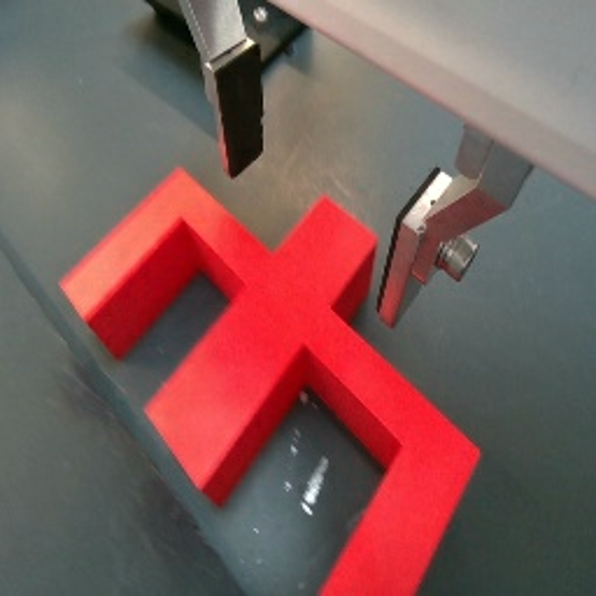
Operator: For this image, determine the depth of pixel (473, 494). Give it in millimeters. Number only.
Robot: 139
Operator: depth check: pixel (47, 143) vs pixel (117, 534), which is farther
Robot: pixel (47, 143)
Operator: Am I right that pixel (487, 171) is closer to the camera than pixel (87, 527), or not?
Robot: Yes.
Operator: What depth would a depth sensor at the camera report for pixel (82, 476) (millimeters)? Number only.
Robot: 130
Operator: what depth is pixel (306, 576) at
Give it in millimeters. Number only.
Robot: 133
